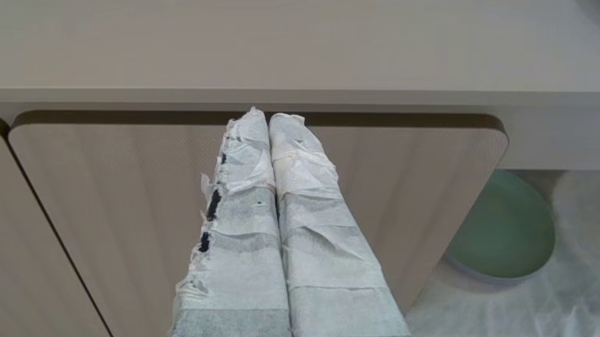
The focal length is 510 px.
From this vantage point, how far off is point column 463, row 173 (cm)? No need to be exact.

45 cm from the camera.

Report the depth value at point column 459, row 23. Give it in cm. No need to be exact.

I'd estimate 44 cm.

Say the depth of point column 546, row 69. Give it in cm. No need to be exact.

Roughly 41 cm.

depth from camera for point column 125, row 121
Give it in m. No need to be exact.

Roughly 0.38 m.

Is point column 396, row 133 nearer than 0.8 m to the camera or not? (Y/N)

Y

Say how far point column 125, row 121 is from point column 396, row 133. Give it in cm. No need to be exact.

Roughly 21 cm.

